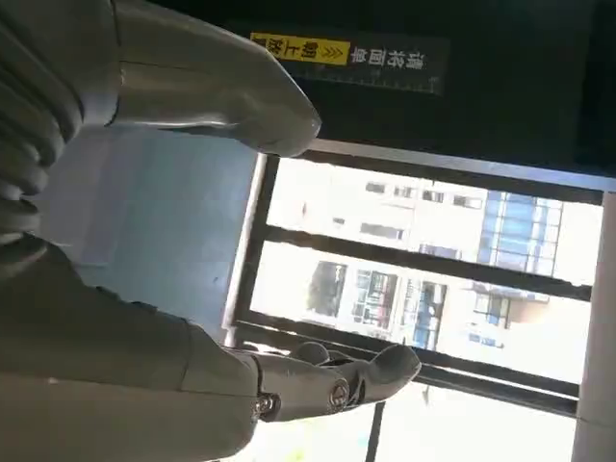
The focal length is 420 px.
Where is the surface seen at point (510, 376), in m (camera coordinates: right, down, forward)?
(1.110, 0.799, 2.231)

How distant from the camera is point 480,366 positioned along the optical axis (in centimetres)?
227.5

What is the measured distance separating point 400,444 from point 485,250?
118.4 centimetres

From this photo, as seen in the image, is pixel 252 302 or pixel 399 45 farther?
pixel 252 302

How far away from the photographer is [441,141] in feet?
1.089

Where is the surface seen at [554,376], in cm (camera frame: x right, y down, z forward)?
(134.7, 79.6, 221.1)

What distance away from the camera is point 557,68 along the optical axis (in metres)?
0.317

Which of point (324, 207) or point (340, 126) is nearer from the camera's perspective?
point (340, 126)

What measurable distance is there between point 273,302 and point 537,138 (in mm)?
2347

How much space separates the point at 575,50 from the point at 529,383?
7.684ft

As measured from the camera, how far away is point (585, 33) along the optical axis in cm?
31.5

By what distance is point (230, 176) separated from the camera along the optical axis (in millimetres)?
716

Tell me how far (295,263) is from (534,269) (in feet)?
4.596

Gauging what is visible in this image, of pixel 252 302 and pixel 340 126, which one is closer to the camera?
pixel 340 126

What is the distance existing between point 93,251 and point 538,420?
2.428 meters

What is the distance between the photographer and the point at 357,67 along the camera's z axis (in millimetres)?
352

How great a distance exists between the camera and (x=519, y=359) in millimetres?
2267

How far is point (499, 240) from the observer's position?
239.9 centimetres

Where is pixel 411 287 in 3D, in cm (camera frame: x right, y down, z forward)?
(61.5, 33.4, 245.5)

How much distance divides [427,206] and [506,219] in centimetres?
45.9

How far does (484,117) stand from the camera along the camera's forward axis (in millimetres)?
326
